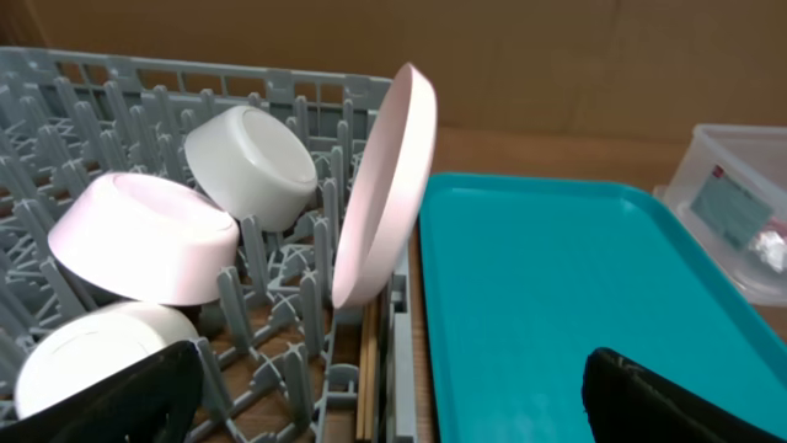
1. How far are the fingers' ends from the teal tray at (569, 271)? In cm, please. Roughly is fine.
~35 centimeters.
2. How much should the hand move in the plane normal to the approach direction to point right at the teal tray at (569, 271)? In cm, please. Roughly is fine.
Right: 18 centimeters, then down: 15 centimeters.
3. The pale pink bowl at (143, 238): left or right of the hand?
Left.
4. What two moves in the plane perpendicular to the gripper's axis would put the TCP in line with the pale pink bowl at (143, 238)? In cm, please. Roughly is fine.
Left: 15 centimeters, then down: 4 centimeters.
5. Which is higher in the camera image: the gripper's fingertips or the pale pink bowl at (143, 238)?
The pale pink bowl at (143, 238).
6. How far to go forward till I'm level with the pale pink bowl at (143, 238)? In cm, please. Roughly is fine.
~14 centimeters.
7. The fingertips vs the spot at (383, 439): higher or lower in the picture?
Higher.
